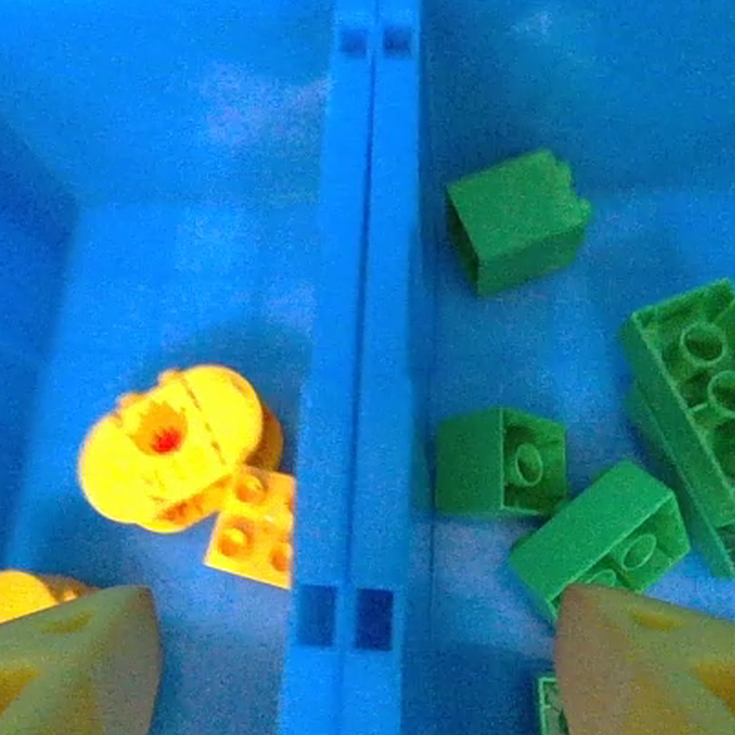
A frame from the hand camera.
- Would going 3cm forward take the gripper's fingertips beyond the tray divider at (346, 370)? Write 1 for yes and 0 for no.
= 0
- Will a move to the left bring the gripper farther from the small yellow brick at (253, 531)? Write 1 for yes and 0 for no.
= 0
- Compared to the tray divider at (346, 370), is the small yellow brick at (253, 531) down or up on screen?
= down
